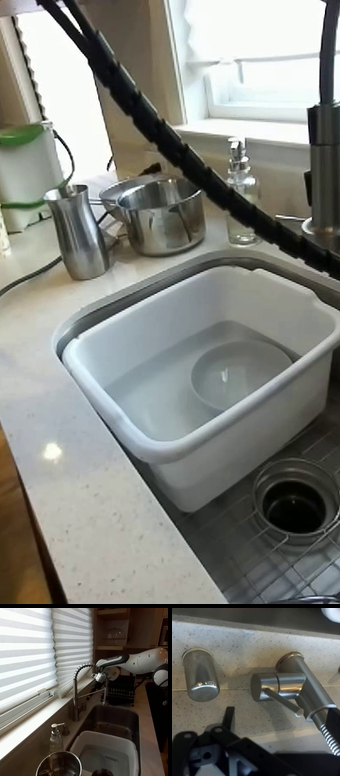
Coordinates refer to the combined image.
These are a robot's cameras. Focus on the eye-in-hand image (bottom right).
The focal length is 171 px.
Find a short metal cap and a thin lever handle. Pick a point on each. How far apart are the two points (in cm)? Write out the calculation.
Short metal cap: at (200, 678), depth ≈ 22.0 cm
Thin lever handle: at (283, 700), depth ≈ 20.7 cm
Offset across the image ≈ 10.8 cm
Depth offset = 22.0 − 20.7 = 1.3 cm
Distance = √(offset across the image² + depth offset²) = √(10.8² + 1.3²) = 10.9 cm
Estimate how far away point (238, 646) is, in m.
0.264
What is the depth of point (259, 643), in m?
0.270
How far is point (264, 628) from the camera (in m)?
0.259
